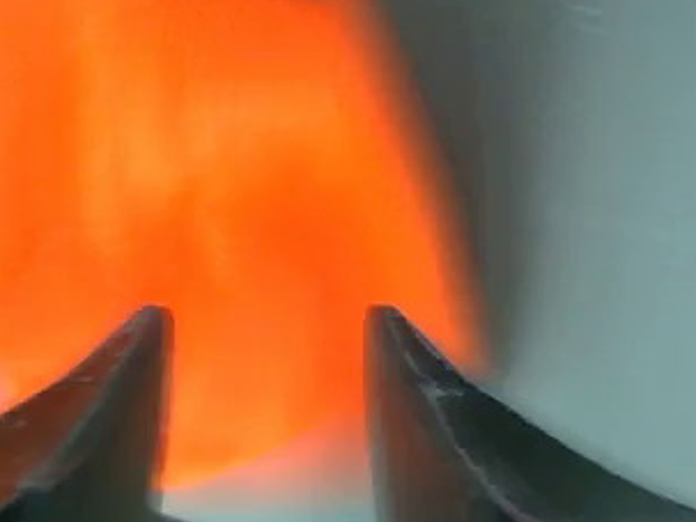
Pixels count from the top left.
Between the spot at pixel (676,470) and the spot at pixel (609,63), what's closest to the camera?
The spot at pixel (609,63).
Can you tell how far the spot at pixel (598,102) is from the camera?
25.3 cm.
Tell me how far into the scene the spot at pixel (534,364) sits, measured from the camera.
30.0 cm.
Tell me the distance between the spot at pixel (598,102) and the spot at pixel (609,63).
1.1 cm.
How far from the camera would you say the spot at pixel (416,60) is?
26.4 cm.
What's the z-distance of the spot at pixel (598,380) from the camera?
29.5 cm.
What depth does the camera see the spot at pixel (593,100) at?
25.3 cm.
